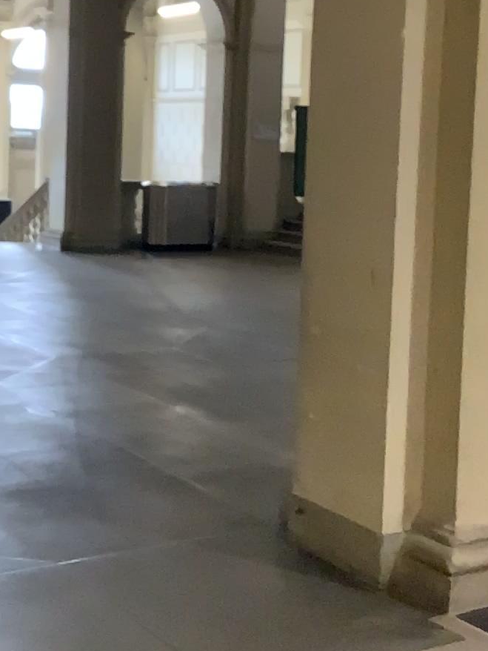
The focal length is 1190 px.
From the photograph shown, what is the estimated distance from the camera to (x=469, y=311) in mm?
4327

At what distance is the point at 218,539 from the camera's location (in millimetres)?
4896

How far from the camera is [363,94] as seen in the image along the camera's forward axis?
4430 millimetres

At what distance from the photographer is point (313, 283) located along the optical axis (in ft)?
15.6

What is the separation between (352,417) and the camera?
4653mm

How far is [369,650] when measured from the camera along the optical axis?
391cm
